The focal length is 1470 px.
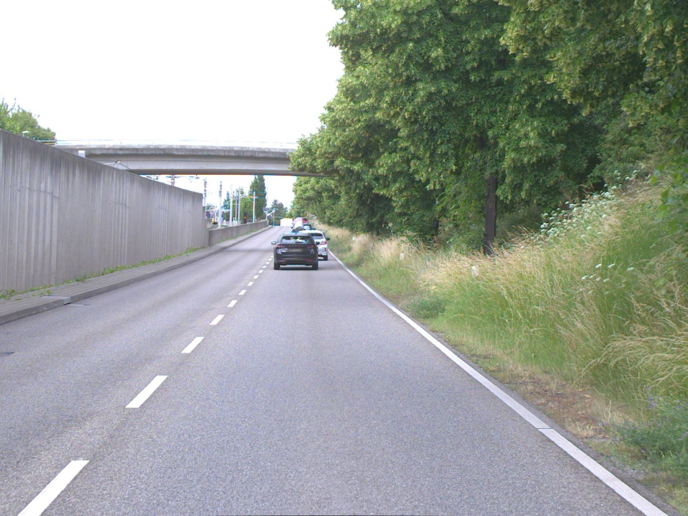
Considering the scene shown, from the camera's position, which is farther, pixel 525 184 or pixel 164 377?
pixel 525 184

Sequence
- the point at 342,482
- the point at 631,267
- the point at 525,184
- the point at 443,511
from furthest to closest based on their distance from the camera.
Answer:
the point at 525,184
the point at 631,267
the point at 342,482
the point at 443,511

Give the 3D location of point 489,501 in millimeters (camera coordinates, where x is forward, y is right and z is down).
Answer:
(8675, 856, 1420)

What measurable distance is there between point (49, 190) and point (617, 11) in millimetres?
20662

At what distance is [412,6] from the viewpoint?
31.5m

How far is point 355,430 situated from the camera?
11.6 m

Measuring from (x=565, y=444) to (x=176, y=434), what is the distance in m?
2.93

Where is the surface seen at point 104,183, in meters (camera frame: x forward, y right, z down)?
(41.61, -6.79, -2.10)

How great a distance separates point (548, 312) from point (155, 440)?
974cm

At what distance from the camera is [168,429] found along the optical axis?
1160cm

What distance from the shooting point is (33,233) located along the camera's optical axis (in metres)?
31.1

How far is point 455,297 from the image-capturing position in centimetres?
2588

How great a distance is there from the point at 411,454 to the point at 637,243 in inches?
404

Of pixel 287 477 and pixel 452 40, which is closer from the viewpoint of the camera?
pixel 287 477

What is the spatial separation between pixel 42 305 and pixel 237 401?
48.0 feet

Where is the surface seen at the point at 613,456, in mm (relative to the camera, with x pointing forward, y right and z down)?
(10329, 1883, 1377)

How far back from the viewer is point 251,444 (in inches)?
426

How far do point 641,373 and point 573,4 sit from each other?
386cm

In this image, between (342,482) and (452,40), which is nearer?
(342,482)

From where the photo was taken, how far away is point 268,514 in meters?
8.17

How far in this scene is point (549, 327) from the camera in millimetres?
19464

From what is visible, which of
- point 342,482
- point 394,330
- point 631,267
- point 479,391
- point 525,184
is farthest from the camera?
point 525,184

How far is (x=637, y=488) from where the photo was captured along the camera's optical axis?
361 inches
